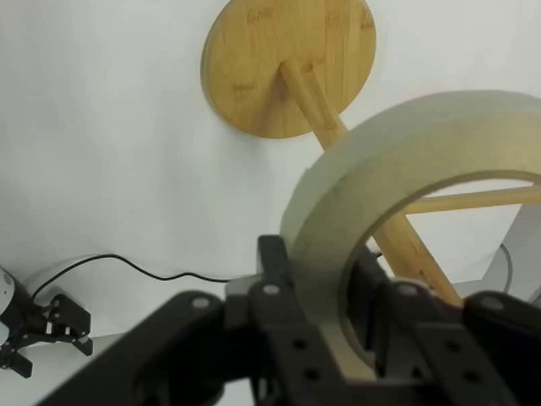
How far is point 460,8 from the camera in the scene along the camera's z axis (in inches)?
18.97

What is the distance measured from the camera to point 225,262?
64.3cm

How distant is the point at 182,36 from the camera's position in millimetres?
427

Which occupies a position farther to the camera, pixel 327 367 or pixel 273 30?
pixel 273 30

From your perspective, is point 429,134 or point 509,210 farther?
point 509,210

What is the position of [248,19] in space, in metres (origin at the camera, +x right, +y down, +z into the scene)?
(-0.019, -0.156, 0.419)

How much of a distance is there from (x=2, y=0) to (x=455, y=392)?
0.416 m

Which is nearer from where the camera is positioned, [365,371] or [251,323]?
[251,323]

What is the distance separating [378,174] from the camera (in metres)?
0.135

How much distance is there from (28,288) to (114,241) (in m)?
0.132

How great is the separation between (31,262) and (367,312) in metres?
0.524

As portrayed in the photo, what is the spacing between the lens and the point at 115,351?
9.9 centimetres

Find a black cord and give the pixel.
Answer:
(108, 255)

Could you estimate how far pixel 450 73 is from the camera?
529 millimetres

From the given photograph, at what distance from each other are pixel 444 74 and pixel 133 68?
313 millimetres

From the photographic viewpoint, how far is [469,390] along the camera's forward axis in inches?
3.50

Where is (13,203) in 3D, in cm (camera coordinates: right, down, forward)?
(-27.2, 0.0, 49.9)

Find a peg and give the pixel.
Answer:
[485, 200]

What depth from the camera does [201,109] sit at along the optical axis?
0.482 m
